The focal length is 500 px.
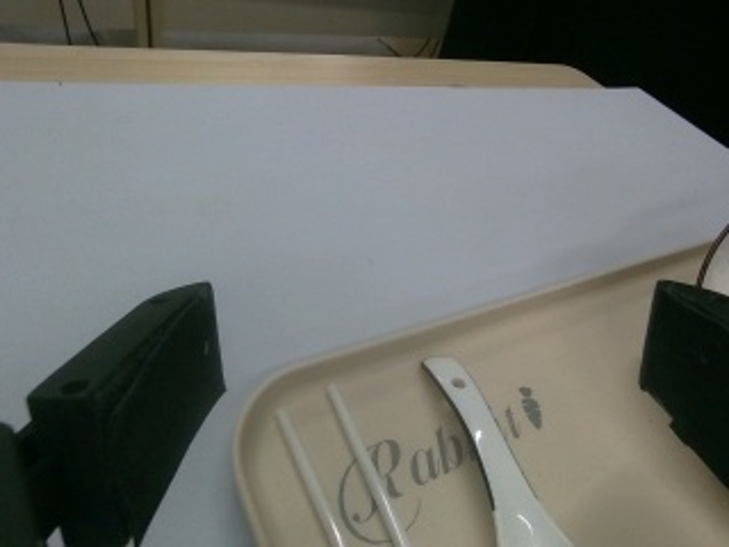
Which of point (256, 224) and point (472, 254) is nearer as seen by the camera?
point (256, 224)

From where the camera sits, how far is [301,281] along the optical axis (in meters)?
0.237

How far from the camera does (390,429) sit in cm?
19.0

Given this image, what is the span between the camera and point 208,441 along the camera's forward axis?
0.174 m

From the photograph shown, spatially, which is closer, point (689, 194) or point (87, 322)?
point (87, 322)

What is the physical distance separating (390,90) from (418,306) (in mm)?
237

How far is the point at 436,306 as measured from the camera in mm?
246

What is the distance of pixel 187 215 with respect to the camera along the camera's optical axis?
0.820ft

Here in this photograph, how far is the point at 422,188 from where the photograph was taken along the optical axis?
1.043 ft

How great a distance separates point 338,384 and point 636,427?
0.138m

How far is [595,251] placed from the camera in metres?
0.315

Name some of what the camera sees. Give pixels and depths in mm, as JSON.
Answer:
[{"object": "spoon", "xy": [481, 438], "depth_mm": 182}]

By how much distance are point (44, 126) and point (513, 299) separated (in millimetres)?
265

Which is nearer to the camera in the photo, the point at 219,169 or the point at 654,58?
the point at 219,169

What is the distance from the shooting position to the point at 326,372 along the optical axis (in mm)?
197

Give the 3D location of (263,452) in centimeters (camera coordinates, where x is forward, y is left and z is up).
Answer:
(17.1, 3.5, -6.2)

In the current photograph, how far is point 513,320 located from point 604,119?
1.124 feet

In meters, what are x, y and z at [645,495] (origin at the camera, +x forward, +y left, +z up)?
(0.195, -0.115, -0.090)
